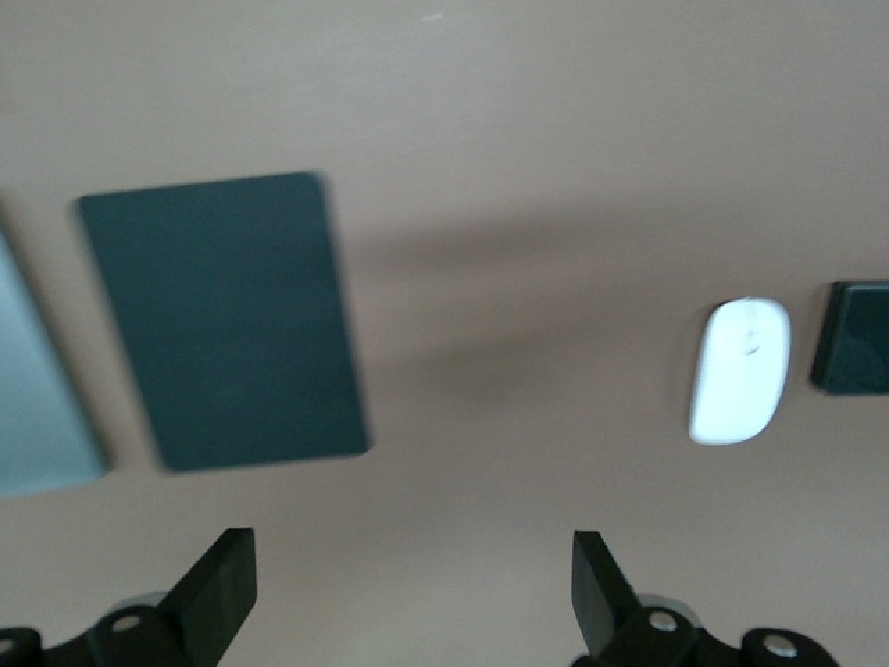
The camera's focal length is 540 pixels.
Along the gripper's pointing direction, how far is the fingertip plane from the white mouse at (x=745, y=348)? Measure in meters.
0.219 meters
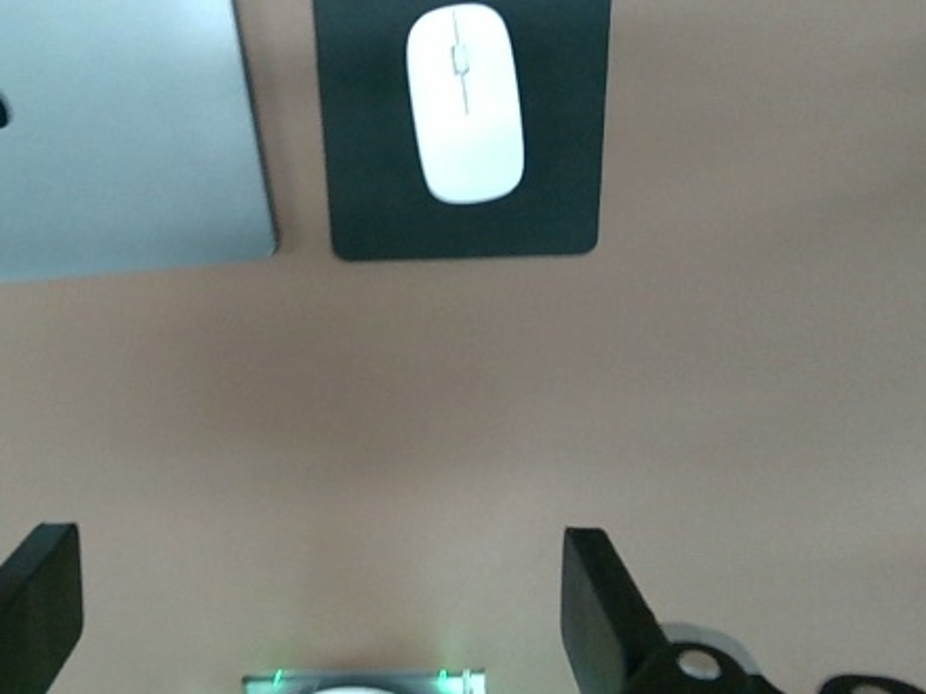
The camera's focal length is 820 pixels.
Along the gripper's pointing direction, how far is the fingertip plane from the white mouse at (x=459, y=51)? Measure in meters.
0.295 meters
